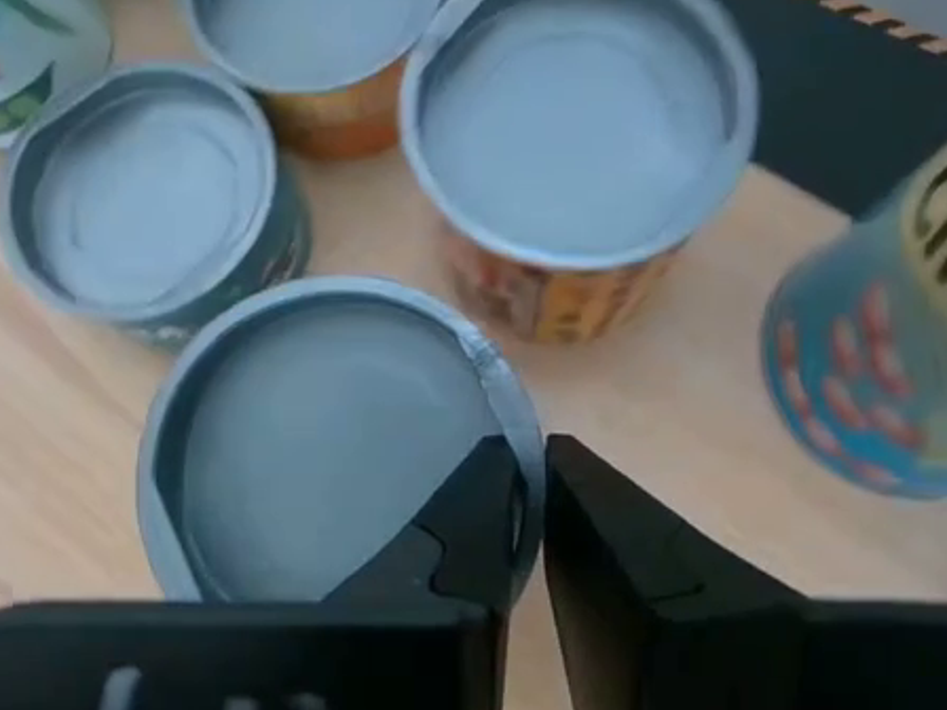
> Hauling the orange-patterned can @ (580, 121) over to the teal can @ (149, 191), which side of the orange-patterned can @ (580, 121) is the trailing side, left or right?
right
> If a scanner swept across the photo starting from its right edge, which would it reach first, the orange-patterned can @ (580, 121) or the teal can @ (149, 191)?
the orange-patterned can
